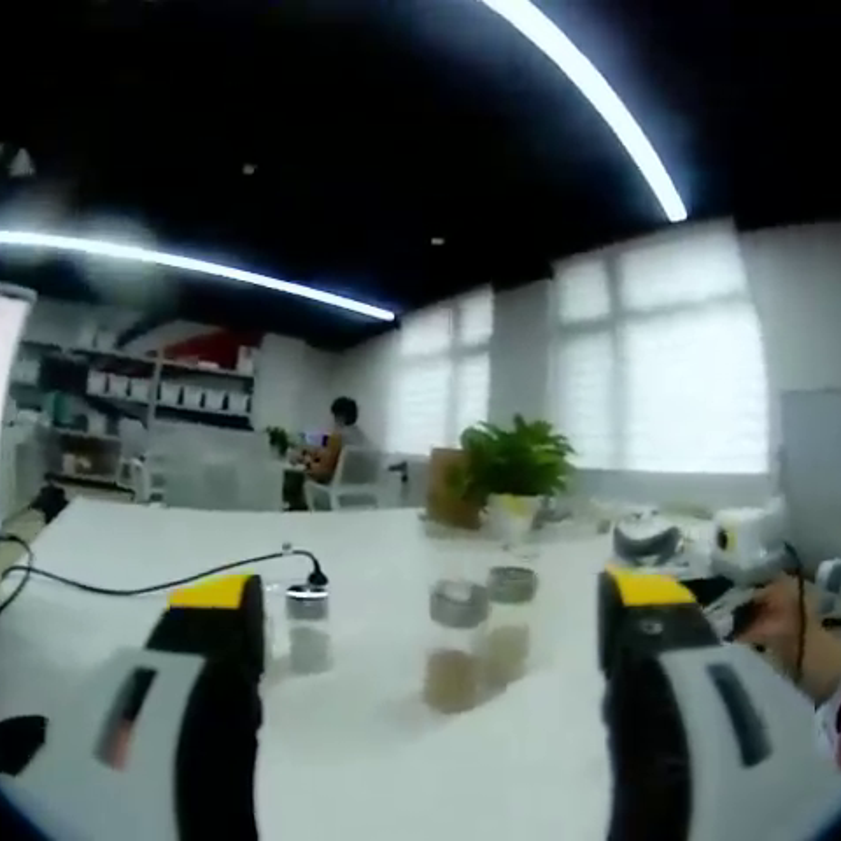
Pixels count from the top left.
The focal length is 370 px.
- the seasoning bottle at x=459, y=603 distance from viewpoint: 271 millimeters.
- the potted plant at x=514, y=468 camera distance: 1019 millimeters.
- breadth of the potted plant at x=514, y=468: 309 millimeters.
